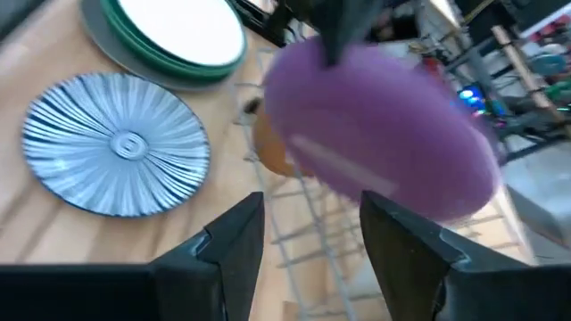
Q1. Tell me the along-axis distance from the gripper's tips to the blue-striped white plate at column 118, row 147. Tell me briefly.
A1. Approximately 26.7cm.

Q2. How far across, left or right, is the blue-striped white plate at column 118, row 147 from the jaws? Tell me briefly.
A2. 23.1cm to the left or so.

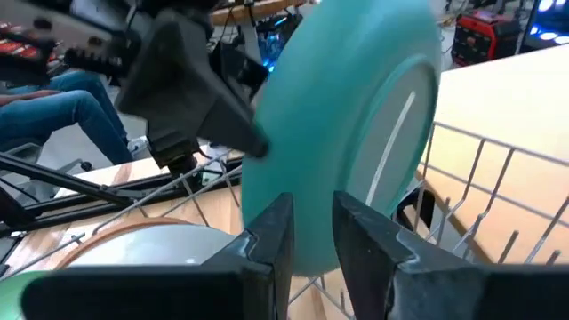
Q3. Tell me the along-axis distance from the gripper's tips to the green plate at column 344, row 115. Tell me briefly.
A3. Approximately 4.8cm.

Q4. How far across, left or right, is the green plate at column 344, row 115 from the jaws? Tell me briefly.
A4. 2.2cm to the right or so.

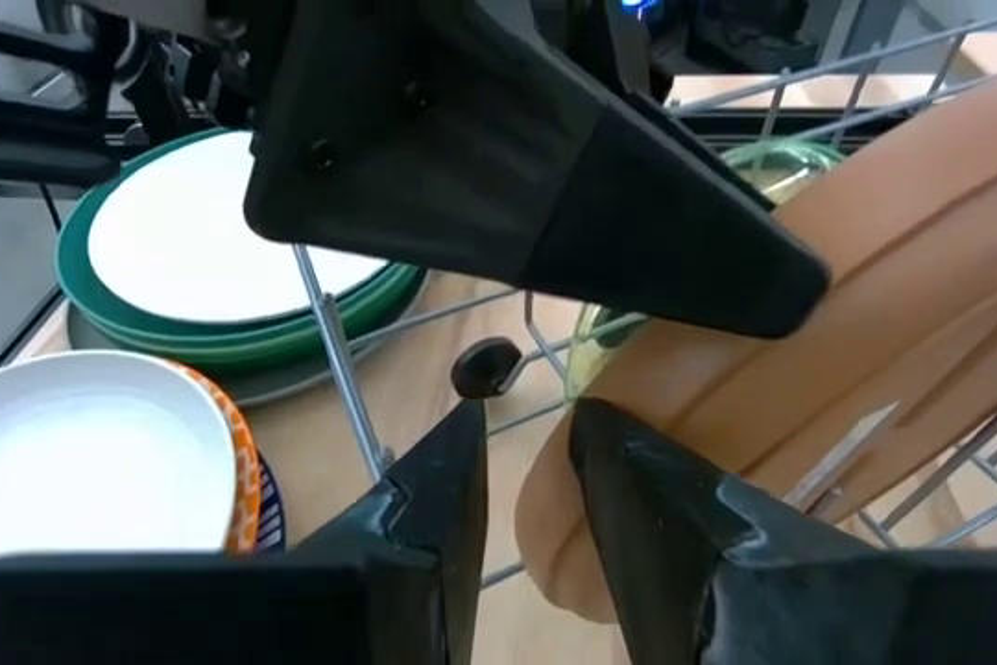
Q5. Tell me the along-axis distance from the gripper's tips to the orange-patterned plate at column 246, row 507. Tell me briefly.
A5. Approximately 13.4cm.

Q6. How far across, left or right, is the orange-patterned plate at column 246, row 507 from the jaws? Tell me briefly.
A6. 11.5cm to the left or so.

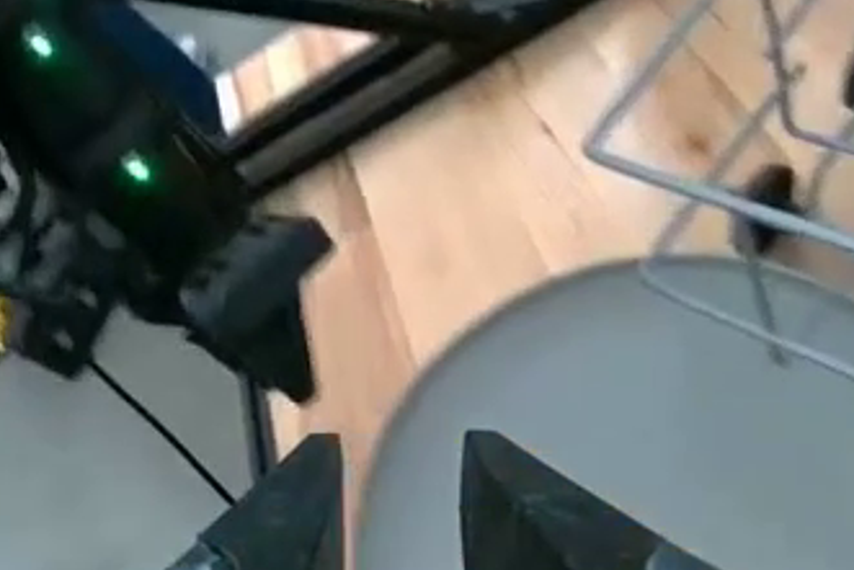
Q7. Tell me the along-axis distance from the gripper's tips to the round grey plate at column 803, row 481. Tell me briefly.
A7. Approximately 20.3cm.

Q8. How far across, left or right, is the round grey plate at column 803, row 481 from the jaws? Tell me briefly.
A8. 18.9cm to the right or so.

